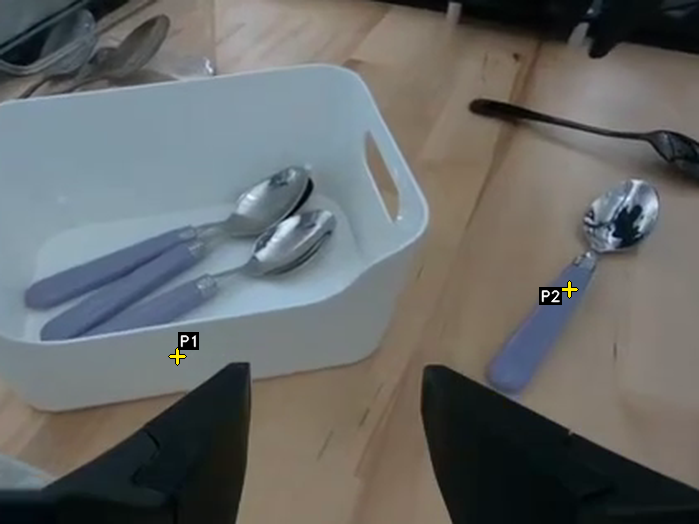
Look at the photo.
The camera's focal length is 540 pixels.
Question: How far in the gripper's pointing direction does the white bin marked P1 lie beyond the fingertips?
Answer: About 10.0 cm.

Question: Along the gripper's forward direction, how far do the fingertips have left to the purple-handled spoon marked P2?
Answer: About 16.4 cm.

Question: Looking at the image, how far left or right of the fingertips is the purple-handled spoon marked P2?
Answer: Right by 13.1 cm.

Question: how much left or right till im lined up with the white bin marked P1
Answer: Left by 5.8 cm.

